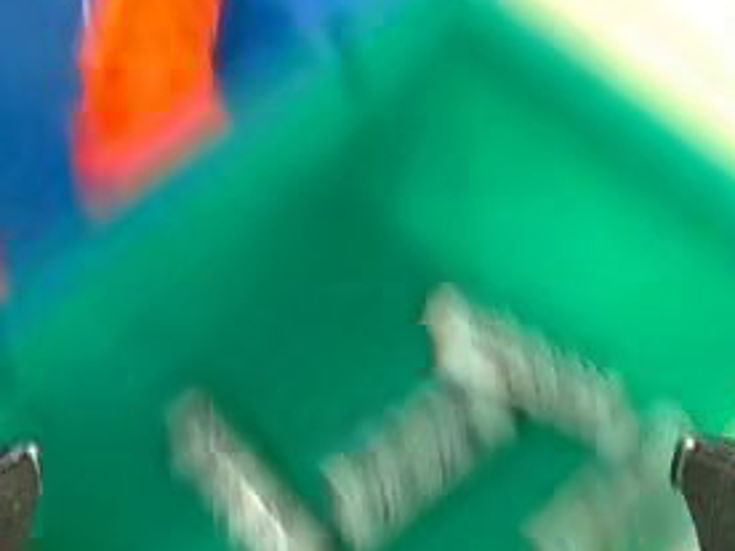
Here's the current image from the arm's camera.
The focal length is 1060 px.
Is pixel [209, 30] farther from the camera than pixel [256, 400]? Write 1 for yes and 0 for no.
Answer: 1
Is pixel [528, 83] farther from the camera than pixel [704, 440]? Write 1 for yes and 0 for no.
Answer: 1
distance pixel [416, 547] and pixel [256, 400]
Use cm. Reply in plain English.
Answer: The vector from pixel [416, 547] to pixel [256, 400] has a length of 4.7 cm.
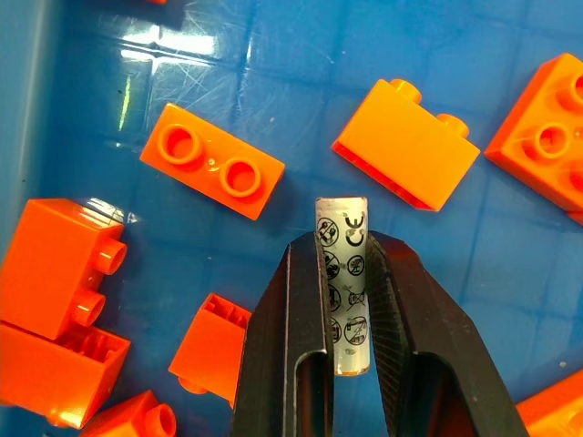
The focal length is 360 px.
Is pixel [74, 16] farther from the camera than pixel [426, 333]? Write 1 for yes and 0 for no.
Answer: 1
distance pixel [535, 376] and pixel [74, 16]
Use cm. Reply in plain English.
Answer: The vector from pixel [535, 376] to pixel [74, 16] has a length of 18.2 cm.
